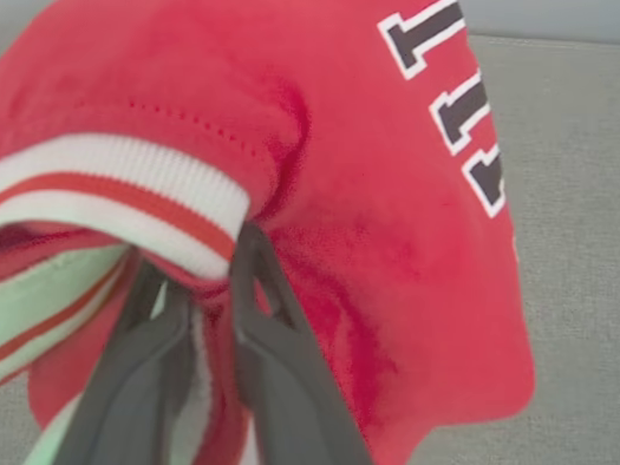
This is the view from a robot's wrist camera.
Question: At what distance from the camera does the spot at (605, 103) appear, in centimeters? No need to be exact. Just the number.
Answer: 47

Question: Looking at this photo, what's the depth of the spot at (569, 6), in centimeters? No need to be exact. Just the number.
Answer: 65

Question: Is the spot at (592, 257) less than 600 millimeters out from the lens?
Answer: yes

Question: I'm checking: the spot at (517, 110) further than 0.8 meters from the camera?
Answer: no

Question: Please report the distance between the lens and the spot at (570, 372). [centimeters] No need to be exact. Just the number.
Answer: 41

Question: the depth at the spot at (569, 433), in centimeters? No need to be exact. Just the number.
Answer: 41

